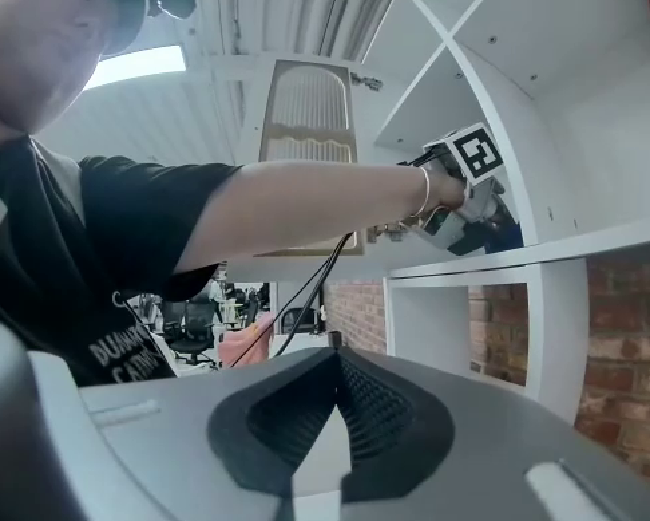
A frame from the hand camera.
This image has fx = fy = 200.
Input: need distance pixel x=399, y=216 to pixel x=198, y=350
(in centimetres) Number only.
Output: 329.3
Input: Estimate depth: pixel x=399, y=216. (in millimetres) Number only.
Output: 247
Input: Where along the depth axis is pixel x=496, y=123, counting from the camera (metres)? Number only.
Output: 0.144
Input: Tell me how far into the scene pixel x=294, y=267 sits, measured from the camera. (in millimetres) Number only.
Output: 362
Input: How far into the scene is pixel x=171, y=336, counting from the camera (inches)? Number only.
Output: 104.8
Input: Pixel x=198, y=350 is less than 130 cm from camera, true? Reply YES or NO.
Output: NO
